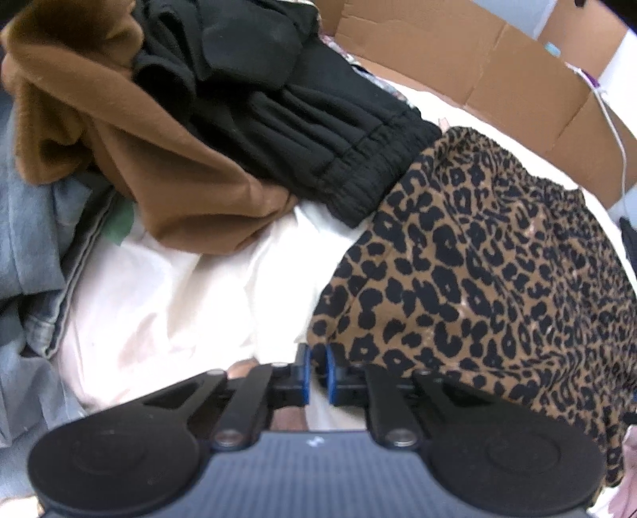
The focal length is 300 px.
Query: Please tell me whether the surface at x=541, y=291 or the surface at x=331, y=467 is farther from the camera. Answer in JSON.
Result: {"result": "surface at x=541, y=291"}
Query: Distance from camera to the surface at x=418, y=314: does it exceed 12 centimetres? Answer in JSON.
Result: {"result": true}
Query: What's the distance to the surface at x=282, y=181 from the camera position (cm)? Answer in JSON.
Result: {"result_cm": 18.5}
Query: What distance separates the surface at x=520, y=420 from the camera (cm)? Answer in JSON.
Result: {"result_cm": 5.5}
